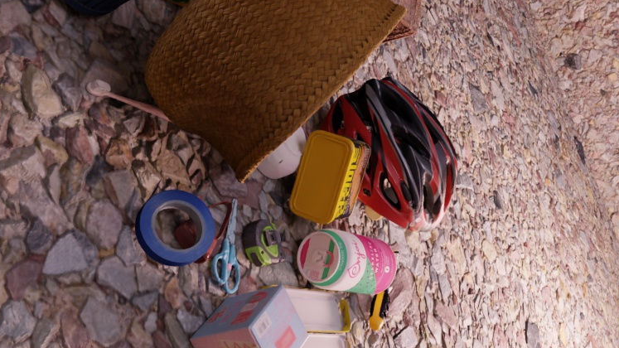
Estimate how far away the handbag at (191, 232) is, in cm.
97.2
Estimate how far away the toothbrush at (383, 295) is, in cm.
128.7
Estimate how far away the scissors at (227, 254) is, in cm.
100.3
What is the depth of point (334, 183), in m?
1.11
